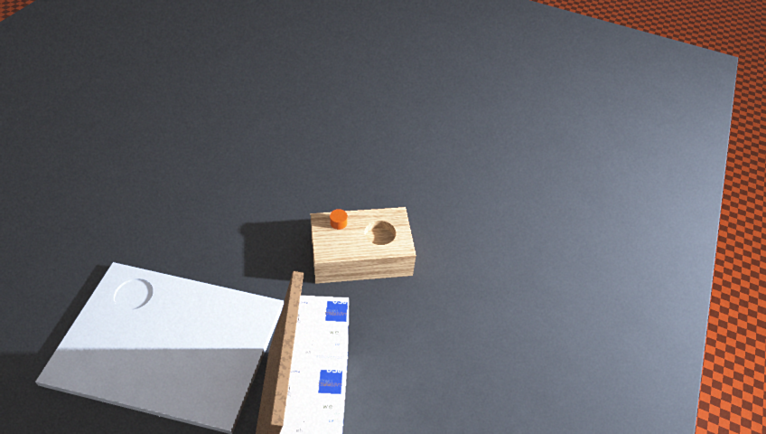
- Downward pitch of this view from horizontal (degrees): 49°
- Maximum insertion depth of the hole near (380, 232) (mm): 14 millimetres
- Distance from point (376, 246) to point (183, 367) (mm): 247 millimetres
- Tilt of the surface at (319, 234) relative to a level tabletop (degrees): 0°
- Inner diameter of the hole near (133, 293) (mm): 42 millimetres
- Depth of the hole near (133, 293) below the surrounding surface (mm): 3 millimetres
